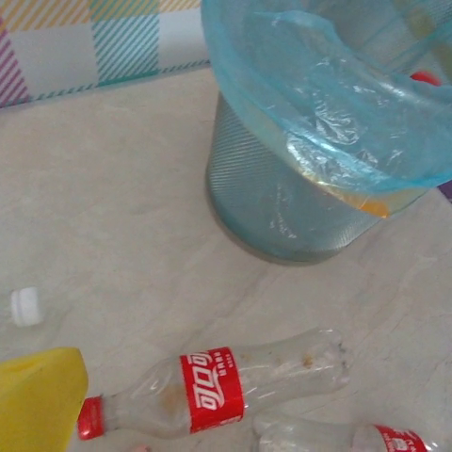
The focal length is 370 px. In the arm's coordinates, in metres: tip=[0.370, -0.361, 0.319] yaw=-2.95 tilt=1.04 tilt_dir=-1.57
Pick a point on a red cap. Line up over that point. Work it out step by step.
Red cap: at (89, 424)
Going straight down, the gripper lands at: (177, 427)
Offset right in the picture ≈ -0.065 m
Offset up in the picture ≈ 0.001 m
Picture right, in the arm's axes = (cos(yaw), sin(yaw)) = (cos(-2.95), sin(-2.95)) = (-0.982, -0.190)
Picture up, in the arm's axes = (-sin(yaw), cos(yaw)) = (0.190, -0.982)
Move = offset right * picture right + offset up * picture up = -0.065 * (-0.982, -0.190) + 0.001 * (0.190, -0.982) = (0.064, 0.011) m
Target = tip + move = (0.370, -0.361) + (0.064, 0.011) = (0.434, -0.350) m
Length of the move = sqrt(0.064^2 + 0.011^2) = 0.065 m
Lined up already (within 0.02 m)? 0.065 >= 0.02, so no
